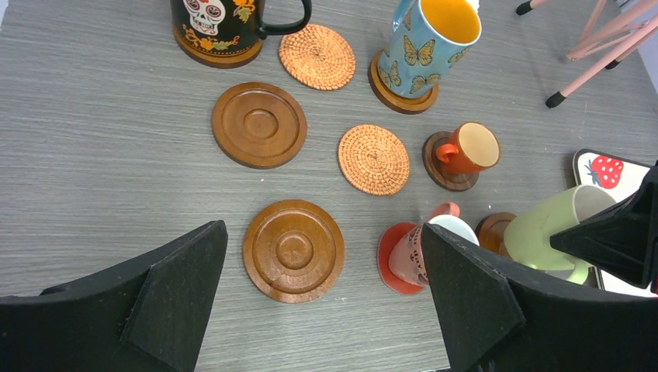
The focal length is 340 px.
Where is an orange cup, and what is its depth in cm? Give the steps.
Pixel: (469, 154)
Edge pixels: (450, 172), (490, 132)
Size in the image = sqrt((490 - 450)**2 + (172 - 132)**2) = 57 px
True size ~ 7.1 cm
Depth = focal length * true size / size in the image = 340 * 7.1 / 57 = 42.4 cm
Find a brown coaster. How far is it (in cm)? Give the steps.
Pixel: (259, 119)
Edge pixels: (215, 104), (301, 146)
Size in the image = sqrt((301 - 215)**2 + (146 - 104)**2) = 96 px
True size ~ 10.8 cm
Depth = focal length * true size / size in the image = 340 * 10.8 / 96 = 38.3 cm
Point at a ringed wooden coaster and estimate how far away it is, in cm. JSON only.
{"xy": [316, 54], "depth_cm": 45.3}
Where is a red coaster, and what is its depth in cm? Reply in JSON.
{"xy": [391, 238], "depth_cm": 39.9}
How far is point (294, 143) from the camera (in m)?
0.396
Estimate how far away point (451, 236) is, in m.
0.119
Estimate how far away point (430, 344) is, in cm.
37.5
